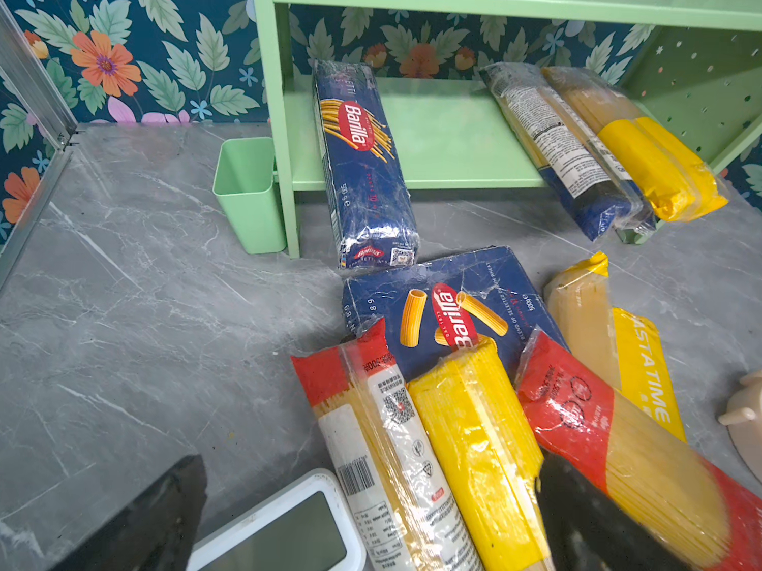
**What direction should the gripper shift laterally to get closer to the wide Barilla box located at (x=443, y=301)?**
Right

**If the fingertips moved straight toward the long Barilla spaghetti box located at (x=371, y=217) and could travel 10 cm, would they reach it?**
No

